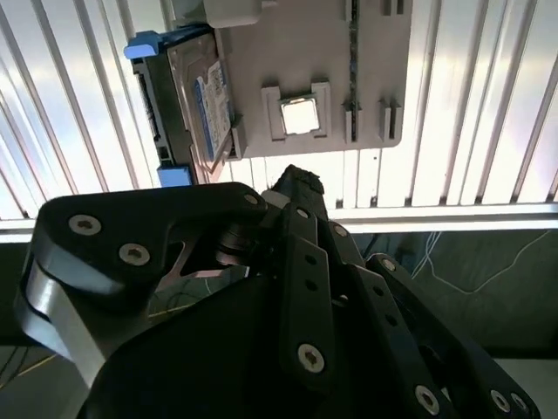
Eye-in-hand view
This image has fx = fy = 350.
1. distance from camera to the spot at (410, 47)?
The camera is 31.7 centimeters from the spot at (410, 47).
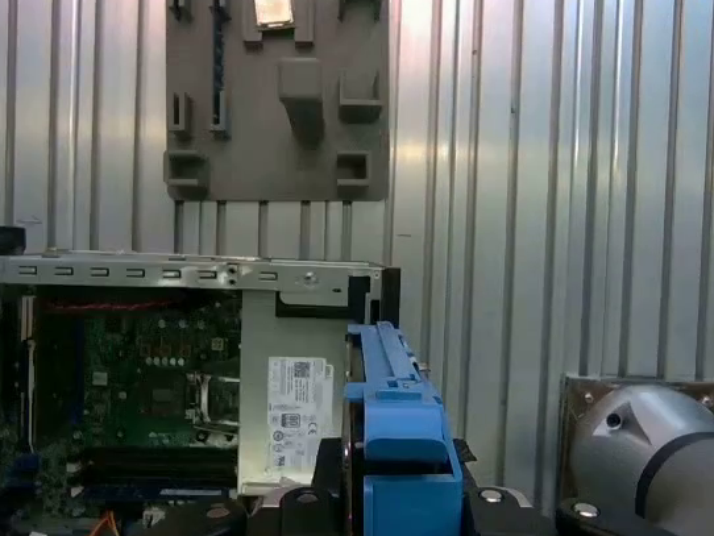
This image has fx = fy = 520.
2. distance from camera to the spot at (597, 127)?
The camera is 50.9 centimeters from the spot at (597, 127).
